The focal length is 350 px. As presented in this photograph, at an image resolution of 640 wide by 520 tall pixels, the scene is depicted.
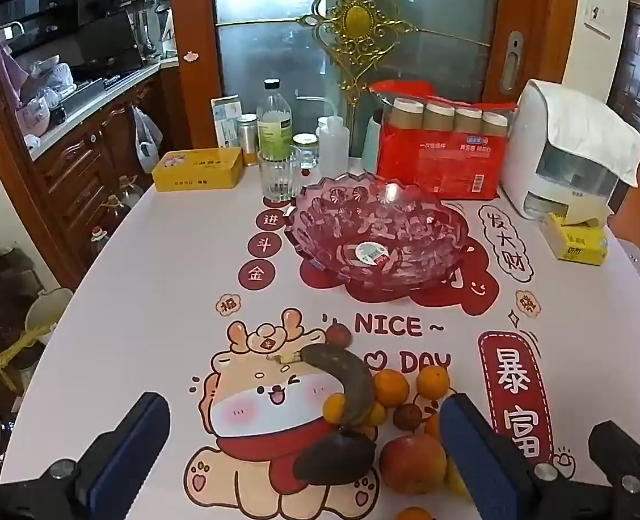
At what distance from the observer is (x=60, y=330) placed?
0.427 m

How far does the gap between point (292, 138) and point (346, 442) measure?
2.042 feet

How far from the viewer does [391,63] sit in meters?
0.679

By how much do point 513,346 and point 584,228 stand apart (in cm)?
35.4

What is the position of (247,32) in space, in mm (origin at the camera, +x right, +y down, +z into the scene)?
(-149, -512, 646)

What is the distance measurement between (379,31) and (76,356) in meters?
0.820

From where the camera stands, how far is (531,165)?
0.594 metres

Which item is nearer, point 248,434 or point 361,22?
point 248,434

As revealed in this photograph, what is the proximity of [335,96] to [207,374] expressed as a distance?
26.09 inches

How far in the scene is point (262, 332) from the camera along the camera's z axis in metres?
0.448

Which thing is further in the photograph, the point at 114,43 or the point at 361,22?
the point at 114,43

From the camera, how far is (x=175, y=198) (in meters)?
0.674

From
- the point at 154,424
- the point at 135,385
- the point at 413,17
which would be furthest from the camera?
the point at 413,17

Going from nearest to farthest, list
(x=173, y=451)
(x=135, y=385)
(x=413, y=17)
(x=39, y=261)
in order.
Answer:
(x=173, y=451)
(x=135, y=385)
(x=413, y=17)
(x=39, y=261)

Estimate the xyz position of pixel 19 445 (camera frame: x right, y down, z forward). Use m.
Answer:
(-0.405, 0.236, 0.286)

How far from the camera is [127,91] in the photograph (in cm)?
155.4

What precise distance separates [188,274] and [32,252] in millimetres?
1102

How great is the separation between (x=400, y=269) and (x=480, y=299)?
136mm

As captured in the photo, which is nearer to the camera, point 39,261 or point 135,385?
point 135,385

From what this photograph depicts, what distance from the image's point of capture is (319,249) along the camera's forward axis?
0.528 meters

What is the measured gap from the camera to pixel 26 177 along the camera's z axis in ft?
2.901

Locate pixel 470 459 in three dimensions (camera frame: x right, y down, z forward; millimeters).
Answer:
(45, 57, 83)

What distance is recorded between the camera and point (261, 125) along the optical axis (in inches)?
26.77
